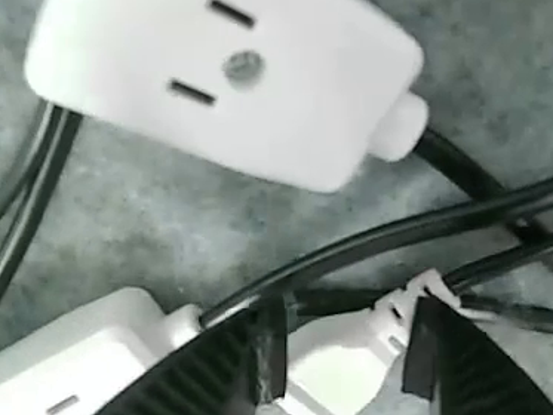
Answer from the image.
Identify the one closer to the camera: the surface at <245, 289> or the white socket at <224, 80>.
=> white socket at <224, 80>
